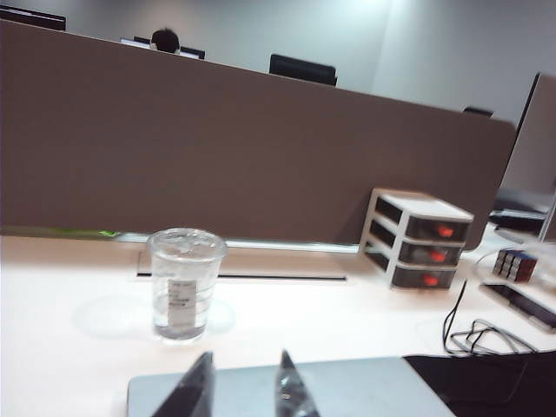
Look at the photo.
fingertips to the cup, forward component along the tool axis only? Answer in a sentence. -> That'd be 11.7 inches.
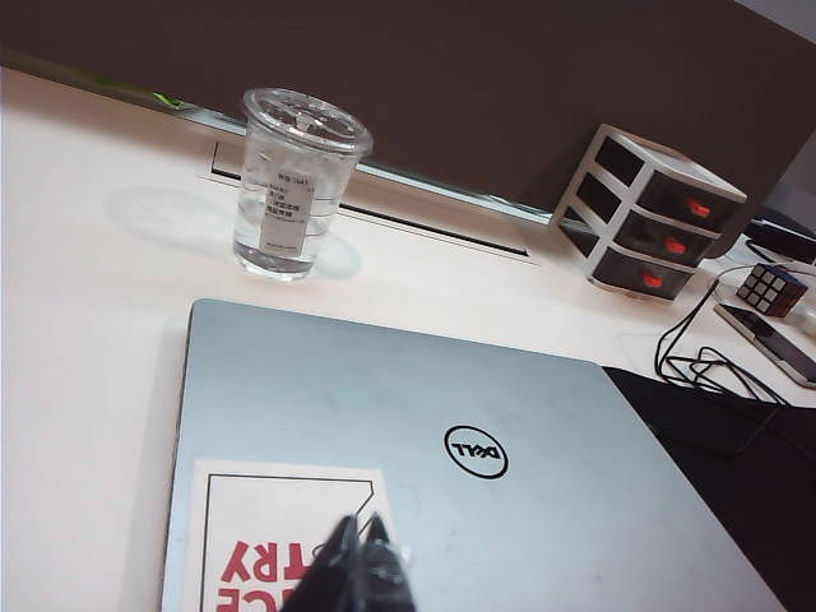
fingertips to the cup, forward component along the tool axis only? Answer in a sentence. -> That'd be 12.8 inches.
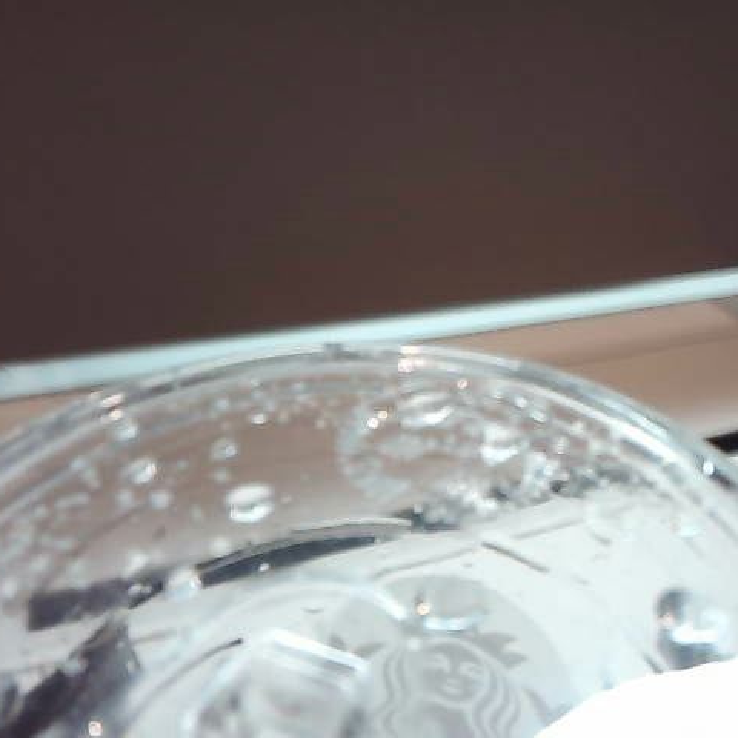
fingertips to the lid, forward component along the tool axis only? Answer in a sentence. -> That'd be 4.8 inches.
